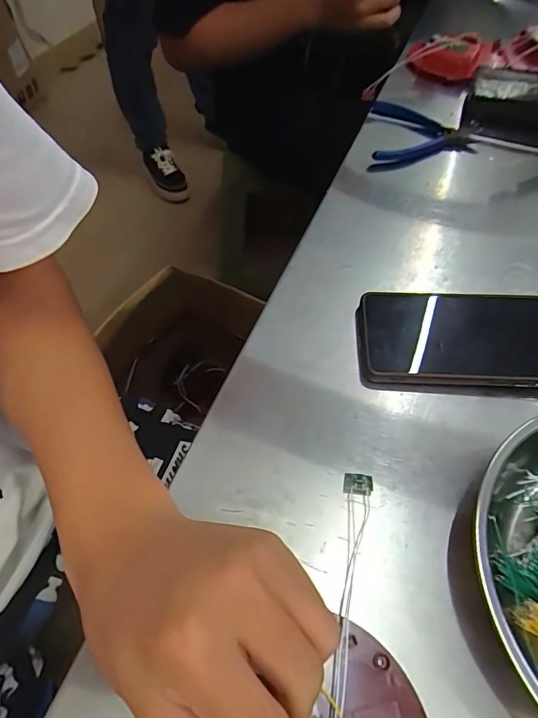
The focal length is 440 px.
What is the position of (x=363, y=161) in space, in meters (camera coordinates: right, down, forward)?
(0.098, -0.205, 0.461)

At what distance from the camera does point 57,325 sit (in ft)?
0.992

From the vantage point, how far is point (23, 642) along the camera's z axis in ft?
1.283

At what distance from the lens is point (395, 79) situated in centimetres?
58.9

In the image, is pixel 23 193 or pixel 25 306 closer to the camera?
pixel 23 193

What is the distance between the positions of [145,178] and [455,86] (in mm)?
1468

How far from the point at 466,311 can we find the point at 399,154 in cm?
21.7

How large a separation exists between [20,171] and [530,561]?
325 millimetres

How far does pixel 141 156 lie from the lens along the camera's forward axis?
1.707 metres

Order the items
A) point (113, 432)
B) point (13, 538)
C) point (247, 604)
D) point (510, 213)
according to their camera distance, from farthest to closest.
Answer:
point (510, 213)
point (13, 538)
point (113, 432)
point (247, 604)

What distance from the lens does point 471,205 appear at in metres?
0.592

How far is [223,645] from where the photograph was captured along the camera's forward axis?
16.4 centimetres

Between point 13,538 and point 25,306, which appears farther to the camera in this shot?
point 13,538

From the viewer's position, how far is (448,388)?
31.6cm

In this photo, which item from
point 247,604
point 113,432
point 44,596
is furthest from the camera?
point 44,596

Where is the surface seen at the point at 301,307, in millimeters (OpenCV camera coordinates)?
(27, -43, 375)

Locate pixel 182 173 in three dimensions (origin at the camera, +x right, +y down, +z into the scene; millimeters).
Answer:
(-333, -714, 1710)

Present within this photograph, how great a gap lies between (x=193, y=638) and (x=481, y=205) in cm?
61.1

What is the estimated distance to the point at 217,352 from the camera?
107.1 centimetres

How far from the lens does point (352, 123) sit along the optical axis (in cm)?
81.5

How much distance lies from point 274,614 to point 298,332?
0.782ft

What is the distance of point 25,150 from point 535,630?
0.344 m
